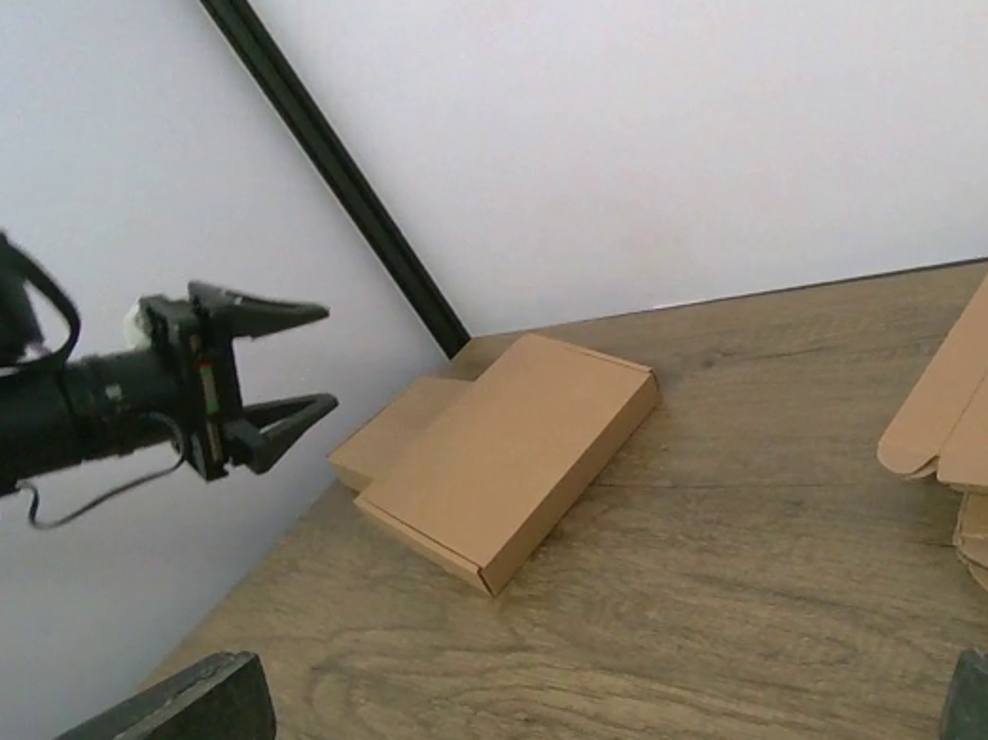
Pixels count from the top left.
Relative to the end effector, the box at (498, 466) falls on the left.
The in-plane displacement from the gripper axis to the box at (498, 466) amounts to 77 mm to the left and 178 mm down.
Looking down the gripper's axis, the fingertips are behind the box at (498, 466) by 405 mm.
